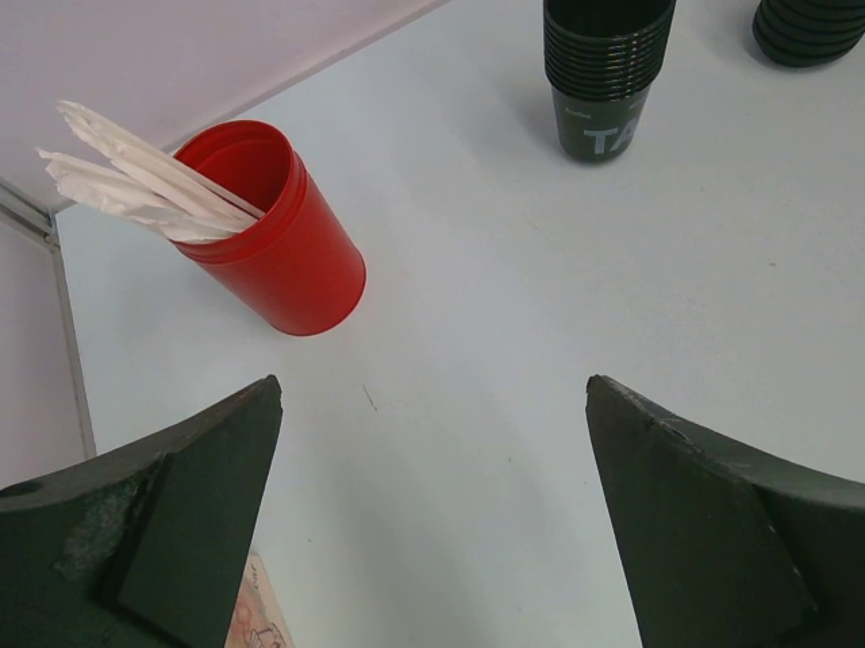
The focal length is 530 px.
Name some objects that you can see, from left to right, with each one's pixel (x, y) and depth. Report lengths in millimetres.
1. red plastic cup: [298, 267]; 386 mm
2. black cup stack: [603, 58]; 361 mm

